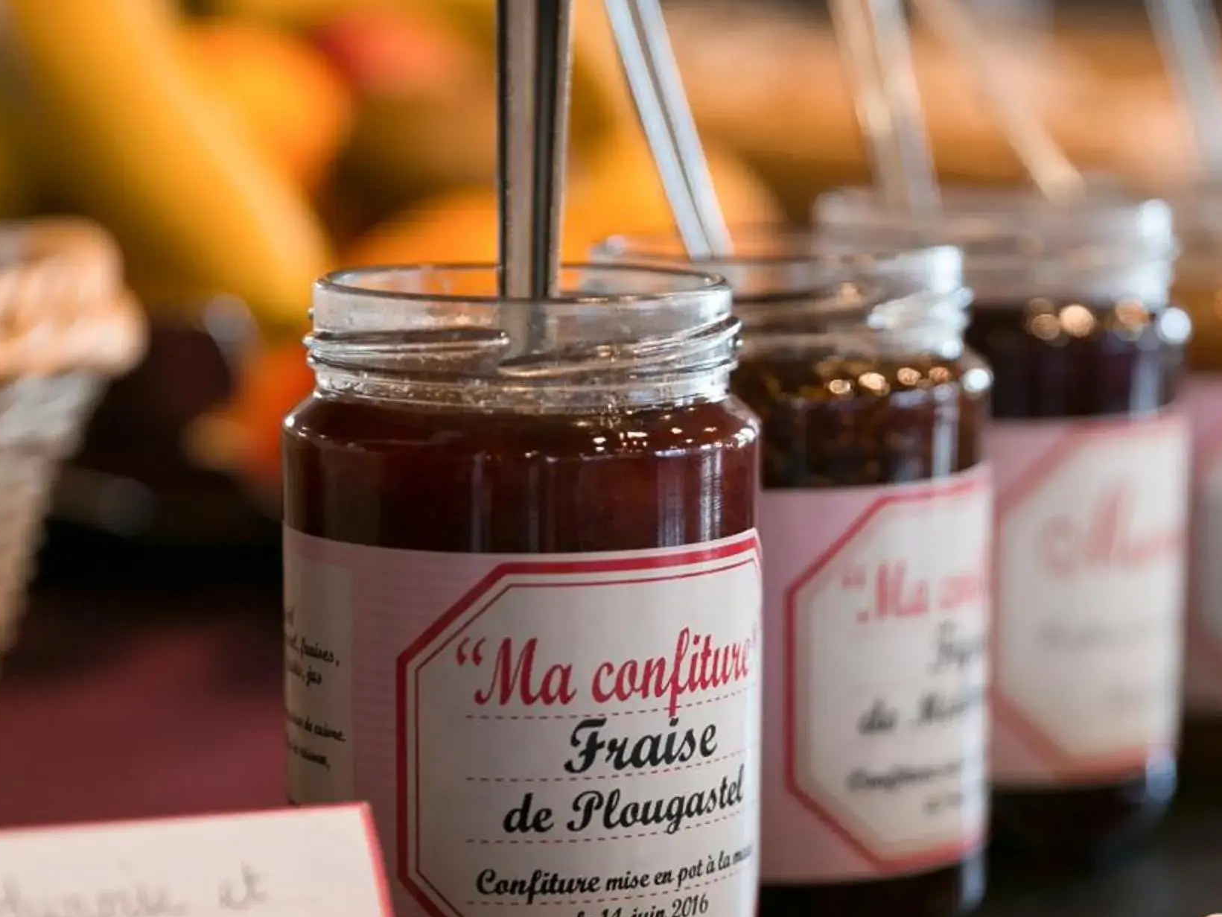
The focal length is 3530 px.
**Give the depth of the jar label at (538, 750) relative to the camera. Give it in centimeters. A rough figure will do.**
54

